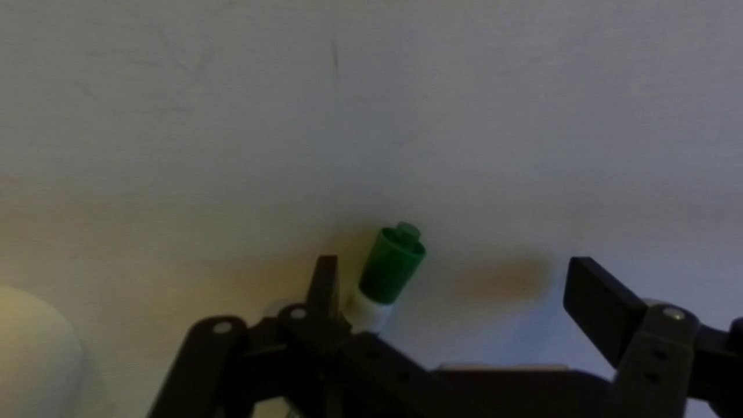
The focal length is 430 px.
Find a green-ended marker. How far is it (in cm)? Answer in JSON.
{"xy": [398, 250], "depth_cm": 14.8}
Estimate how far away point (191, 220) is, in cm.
16.1
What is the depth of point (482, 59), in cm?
13.9
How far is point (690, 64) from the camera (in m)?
0.139
